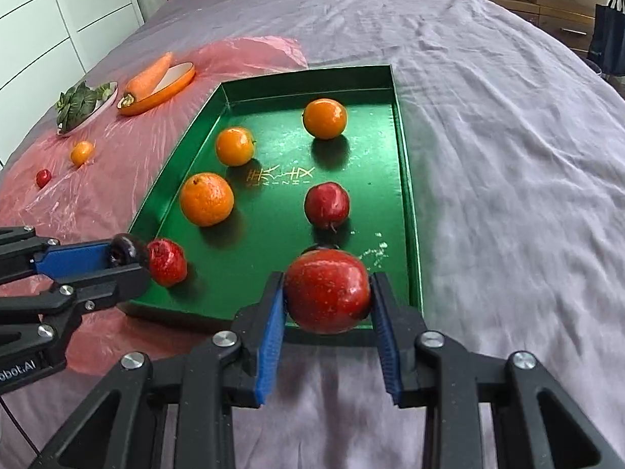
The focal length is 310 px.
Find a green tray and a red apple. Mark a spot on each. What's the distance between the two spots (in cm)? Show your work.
Green tray: pixel (406, 183), depth: about 22.0 cm
Red apple: pixel (327, 290), depth: about 10.4 cm
Offset in the image plane: about 7.1 cm
Depth offset = 22.0 - 10.4 = 11.6 cm
Total distance = sqrt(offset in the image plane^2 + depth offset^2) = sqrt(7.1^2 + 11.6^2) = 13.6 cm
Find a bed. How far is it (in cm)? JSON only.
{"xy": [540, 163], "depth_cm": 22.2}
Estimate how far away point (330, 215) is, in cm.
21.3
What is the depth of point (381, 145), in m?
0.286
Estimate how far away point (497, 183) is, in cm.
22.0
